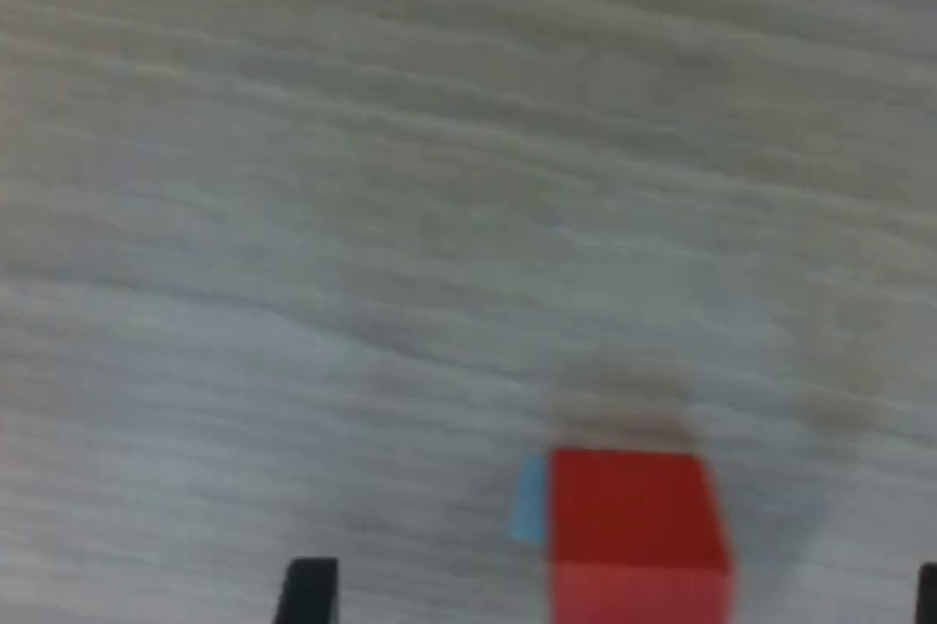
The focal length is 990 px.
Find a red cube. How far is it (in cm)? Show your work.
Location: (636, 543)
Opposite edges: (551, 536), (724, 536)
Size in pixels = 724 - 551 = 173 px
Physical size ≈ 2.5 cm
Depth = focal length · physical size / size in pixels = 990 · 2.5 / 173 = 14.3 cm
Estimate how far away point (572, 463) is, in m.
0.16
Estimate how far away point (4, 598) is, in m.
0.19
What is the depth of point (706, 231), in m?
0.15
